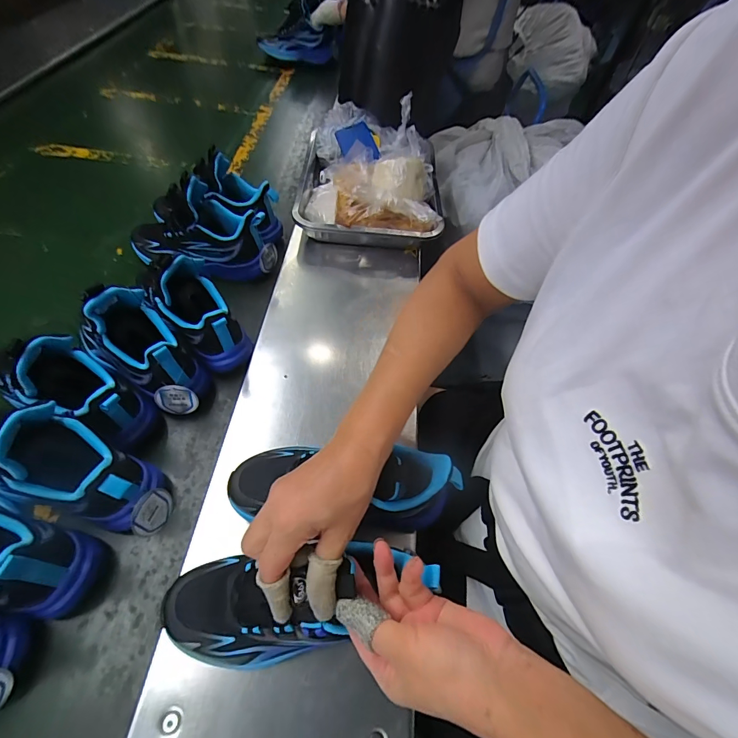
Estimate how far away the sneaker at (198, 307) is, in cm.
47.4
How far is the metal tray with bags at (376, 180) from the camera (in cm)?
72.0
